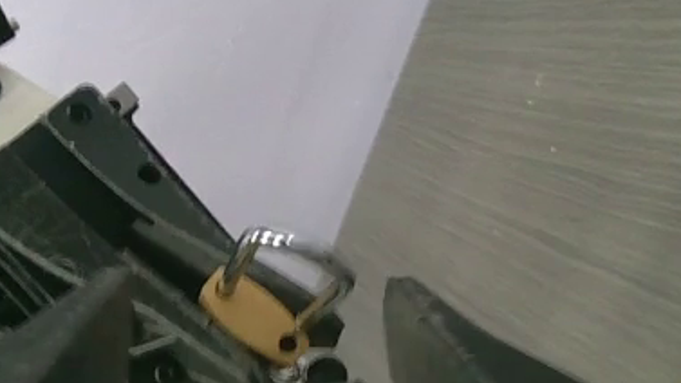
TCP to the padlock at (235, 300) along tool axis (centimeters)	1.7
